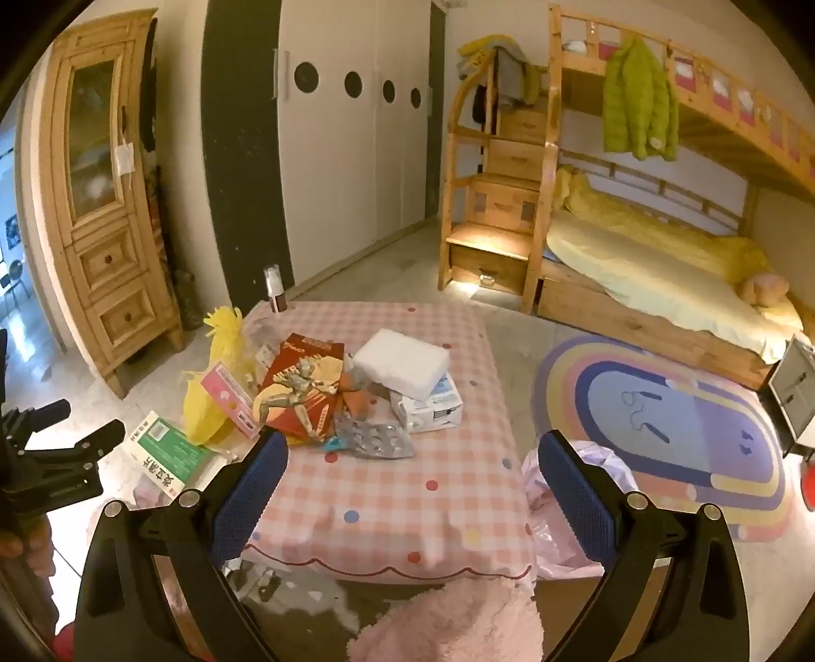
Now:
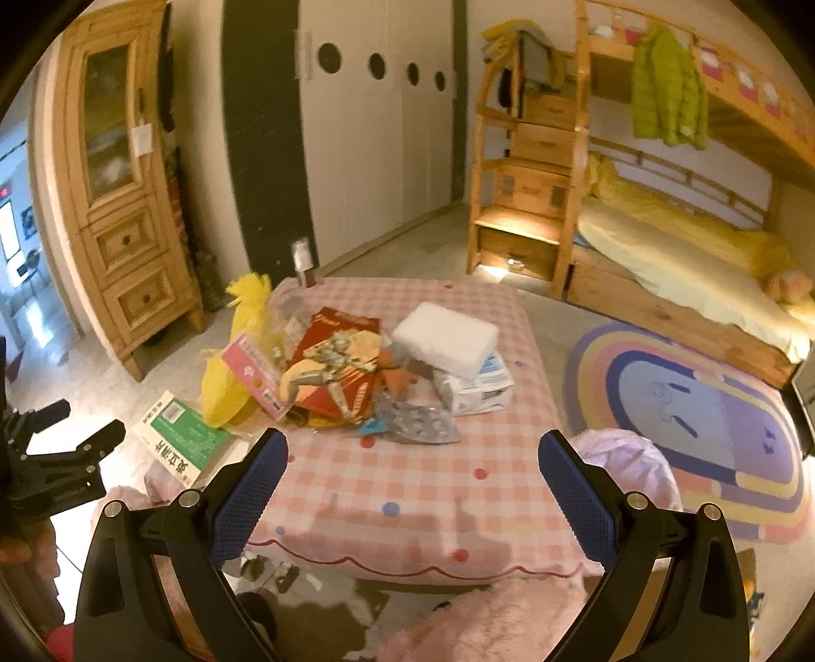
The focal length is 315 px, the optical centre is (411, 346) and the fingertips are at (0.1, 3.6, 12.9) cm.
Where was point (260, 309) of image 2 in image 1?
[234, 338]
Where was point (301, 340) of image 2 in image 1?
[271, 366]
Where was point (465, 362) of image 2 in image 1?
[417, 385]
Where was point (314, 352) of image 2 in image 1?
[282, 377]
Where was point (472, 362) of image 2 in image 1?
[424, 385]
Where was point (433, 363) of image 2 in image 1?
[389, 386]
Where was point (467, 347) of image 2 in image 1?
[420, 371]
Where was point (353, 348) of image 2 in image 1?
[317, 372]
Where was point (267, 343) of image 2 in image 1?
[241, 369]
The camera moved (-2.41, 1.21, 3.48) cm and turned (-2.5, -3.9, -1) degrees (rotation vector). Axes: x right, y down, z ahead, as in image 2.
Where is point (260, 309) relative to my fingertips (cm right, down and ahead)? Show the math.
Match in image 1: (234, 338)
Lens distortion: too large to triangulate
Estimated depth ≈ 28.3 cm
Right of the camera ≈ -14.8 cm
Down from the camera ≈ -3.7 cm
Offset = (right, down, depth) - fingertips = (-14.8, -3.7, 28.3) - (0.1, 3.6, 12.9) = (-14.9, -7.3, 15.4) cm
Would closing now pinch that exact spot? no
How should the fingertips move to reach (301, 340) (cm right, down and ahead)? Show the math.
Match in image 1: (271, 366)
Lens distortion: too large to triangulate
Estimated depth ≈ 31.7 cm
Right of the camera ≈ -11.5 cm
Down from the camera ≈ -0.7 cm
Offset = (right, down, depth) - fingertips = (-11.5, -0.7, 31.7) - (0.1, 3.6, 12.9) = (-11.6, -4.3, 18.8) cm
Would closing now pinch that exact spot? no
